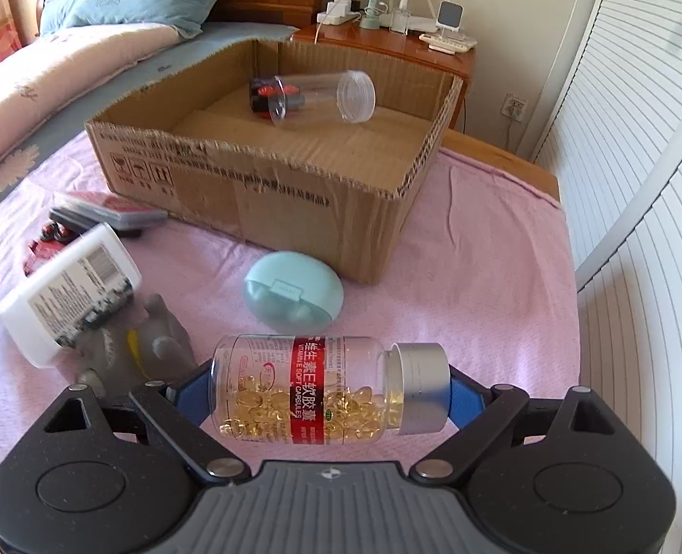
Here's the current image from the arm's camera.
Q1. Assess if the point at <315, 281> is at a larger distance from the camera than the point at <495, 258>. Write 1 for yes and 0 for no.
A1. 0

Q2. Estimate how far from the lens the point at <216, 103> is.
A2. 34.5 centimeters

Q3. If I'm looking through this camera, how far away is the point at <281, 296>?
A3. 19.6 centimeters

